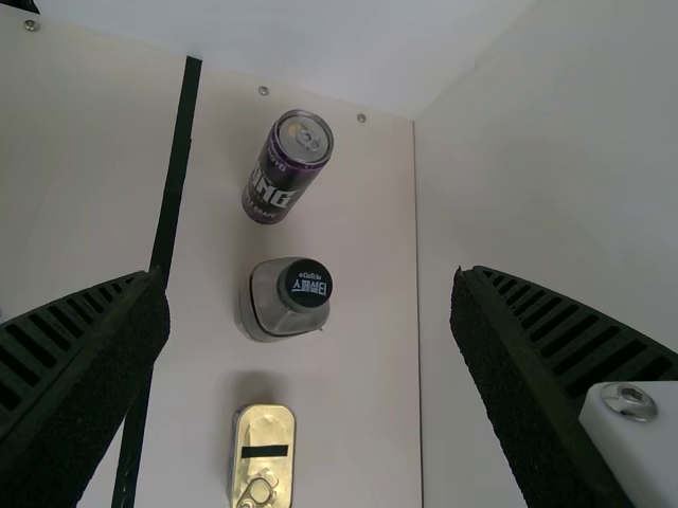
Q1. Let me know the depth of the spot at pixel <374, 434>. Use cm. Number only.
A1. 47.0

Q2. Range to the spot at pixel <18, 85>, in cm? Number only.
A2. 42.8

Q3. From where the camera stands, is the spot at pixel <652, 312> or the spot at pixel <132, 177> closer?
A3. spot at pixel <652, 312>

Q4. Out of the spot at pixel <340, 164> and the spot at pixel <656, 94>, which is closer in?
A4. spot at pixel <656, 94>

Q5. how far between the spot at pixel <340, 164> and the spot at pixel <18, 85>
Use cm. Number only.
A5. 36.1

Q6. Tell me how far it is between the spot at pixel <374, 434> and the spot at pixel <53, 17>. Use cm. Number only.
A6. 59.1

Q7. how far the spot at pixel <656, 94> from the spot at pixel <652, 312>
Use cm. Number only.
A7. 15.7

